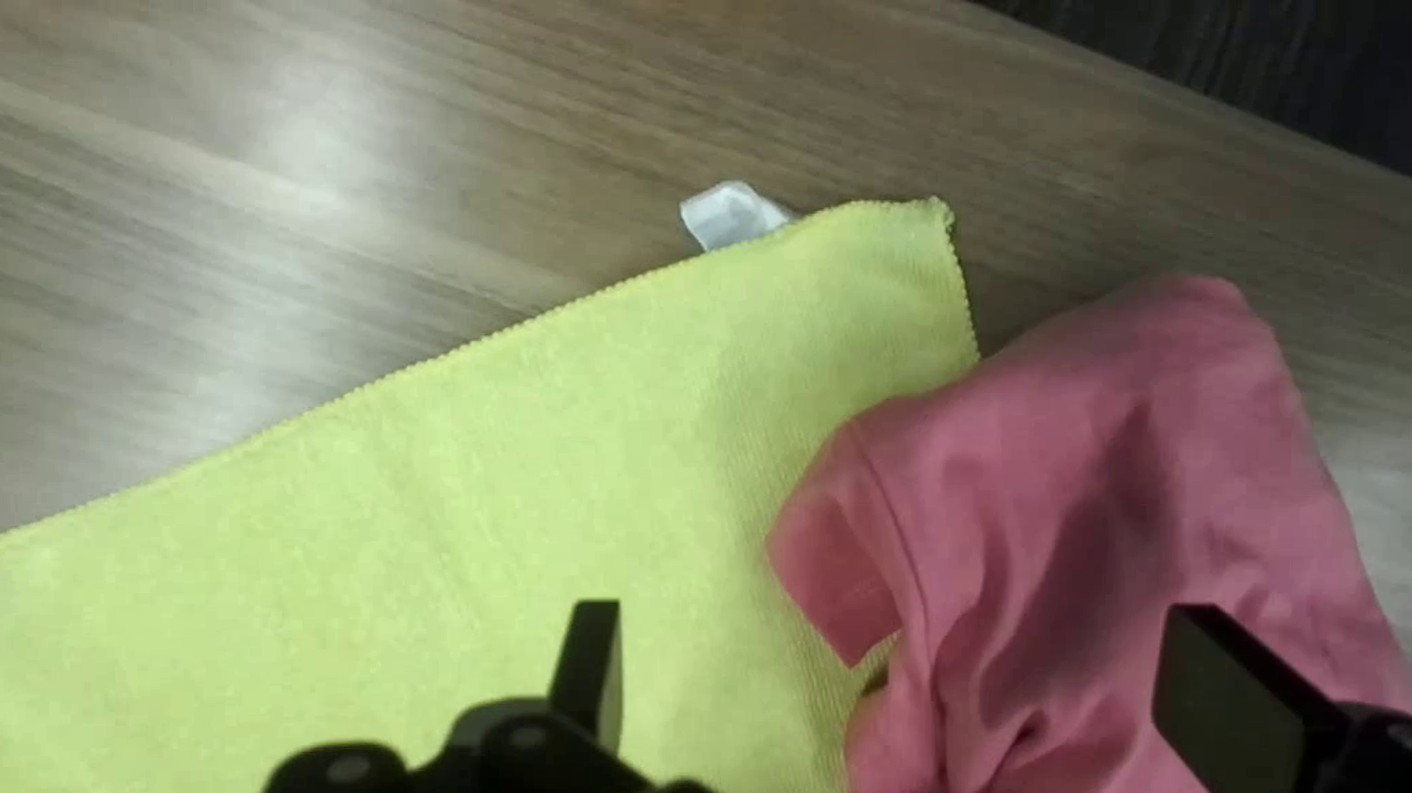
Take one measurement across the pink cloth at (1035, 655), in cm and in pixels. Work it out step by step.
Real size: about 13.9 cm
Edge pixels: (849, 732), (1351, 526)
Size in pixels = sqrt((1351 - 849)^2 + (732 - 526)^2) = 543 px
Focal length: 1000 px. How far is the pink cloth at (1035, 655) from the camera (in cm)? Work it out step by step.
Distance = focal length * real size / size in pixels = 1000 * 13.9 / 543 = 25.6 cm
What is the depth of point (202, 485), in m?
0.264
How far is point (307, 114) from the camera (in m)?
0.262
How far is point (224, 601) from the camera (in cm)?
26.5
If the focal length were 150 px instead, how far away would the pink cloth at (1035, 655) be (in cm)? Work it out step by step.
Distance = focal length * real size / size in pixels = 150 * 13.9 / 543 = 3.8 cm
